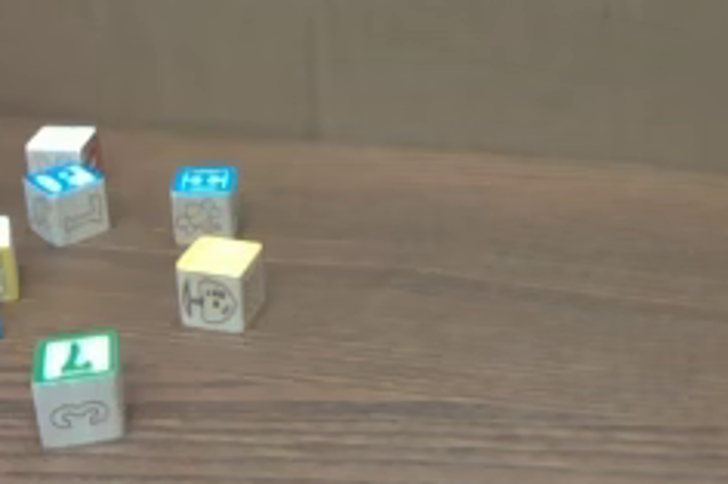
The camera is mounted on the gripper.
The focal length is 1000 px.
On which side should I place a label so it sits over the white block at (63,189), right or left?
Left.
Suppose the arm on whichever side of the frame is closer handles the green-faced cube at (75,374). Is that the right-side arm?
No.
